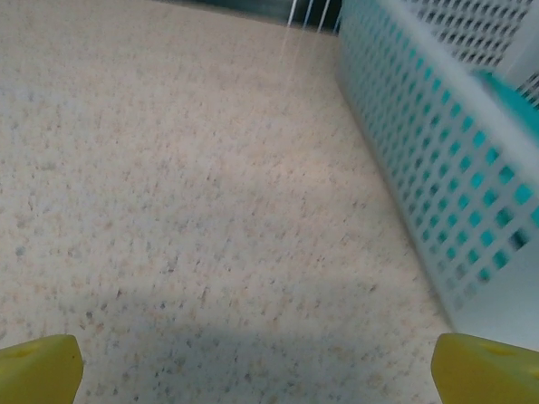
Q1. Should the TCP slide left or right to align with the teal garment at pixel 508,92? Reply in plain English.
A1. In the photo, the teal garment at pixel 508,92 is found to the right of the gripper.

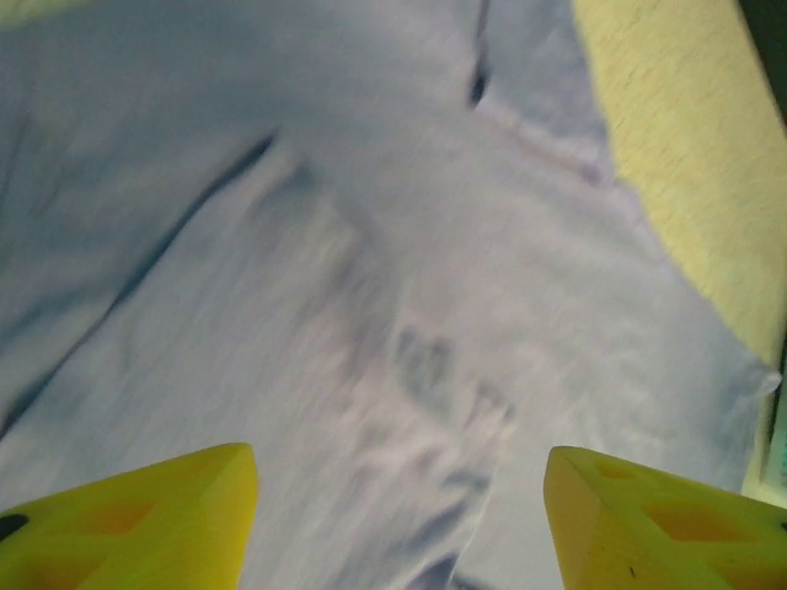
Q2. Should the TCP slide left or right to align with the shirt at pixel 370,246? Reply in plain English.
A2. In the photo, the shirt at pixel 370,246 is found to the left of the gripper.

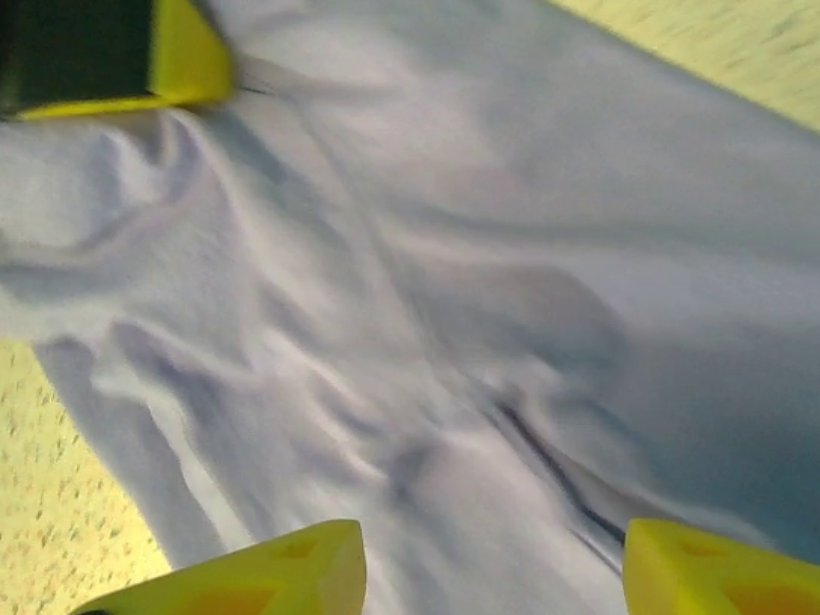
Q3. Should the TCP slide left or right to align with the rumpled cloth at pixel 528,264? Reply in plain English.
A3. In the photo, the rumpled cloth at pixel 528,264 is found to the right of the gripper.

